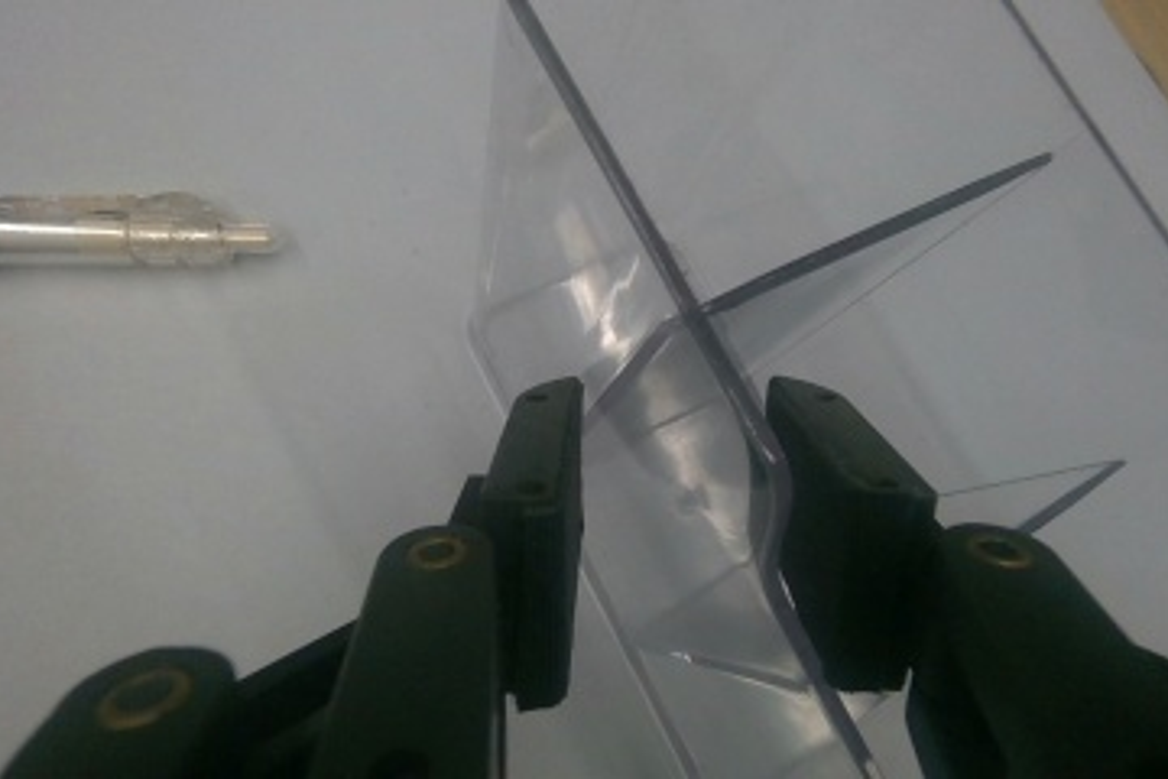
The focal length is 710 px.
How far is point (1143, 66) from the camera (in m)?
0.269
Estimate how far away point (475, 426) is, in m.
0.161
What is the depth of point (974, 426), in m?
0.192
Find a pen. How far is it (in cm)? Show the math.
Pixel: (163, 228)
Edges: (92, 199), (92, 264)
Apparent size = 264 - 199 = 65 px
Physical size: about 1.4 cm
Distance = focal length * physical size / apparent size = 710 * 1.4 / 65 = 15.3 cm
